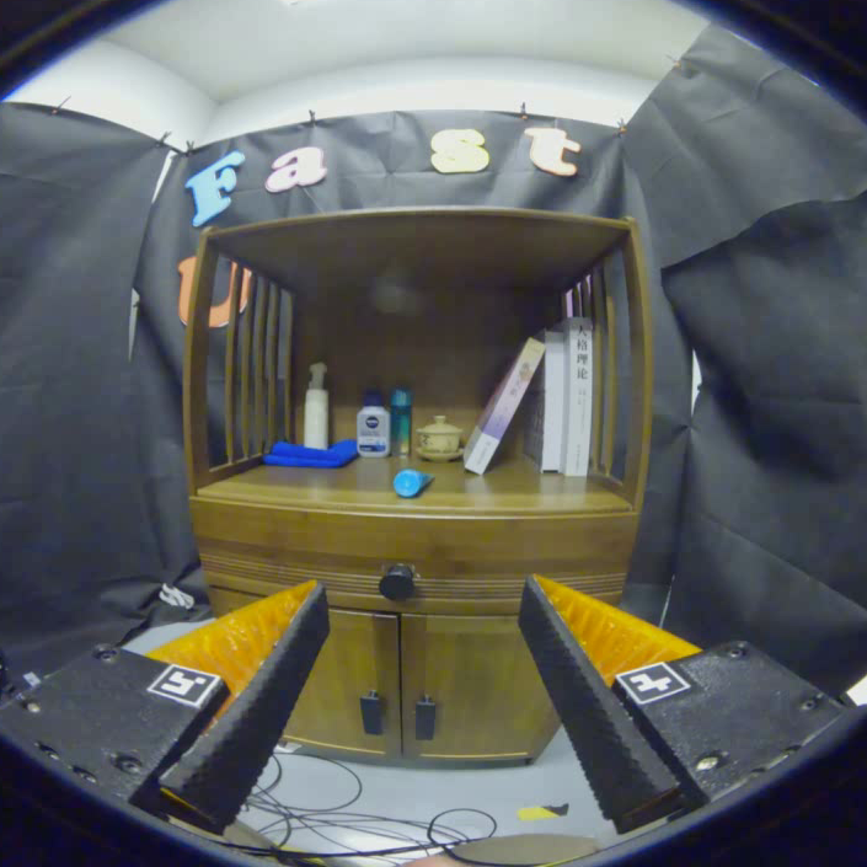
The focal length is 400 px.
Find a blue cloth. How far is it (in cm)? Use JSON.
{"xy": [293, 456], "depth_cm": 62.6}
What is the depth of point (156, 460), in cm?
107.3
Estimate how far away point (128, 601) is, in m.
0.913
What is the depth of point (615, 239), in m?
0.423
